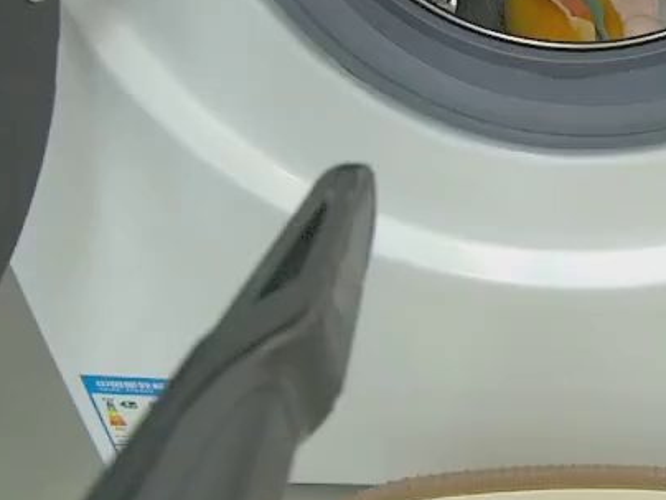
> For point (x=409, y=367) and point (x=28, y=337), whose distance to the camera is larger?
point (x=28, y=337)
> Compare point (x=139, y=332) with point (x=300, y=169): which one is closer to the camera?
point (x=300, y=169)
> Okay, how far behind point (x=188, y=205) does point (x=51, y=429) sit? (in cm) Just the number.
27.0
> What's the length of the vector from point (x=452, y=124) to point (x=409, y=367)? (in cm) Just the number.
16.8
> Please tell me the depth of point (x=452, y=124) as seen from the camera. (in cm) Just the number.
40.5
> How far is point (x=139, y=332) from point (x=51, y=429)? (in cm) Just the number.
23.5
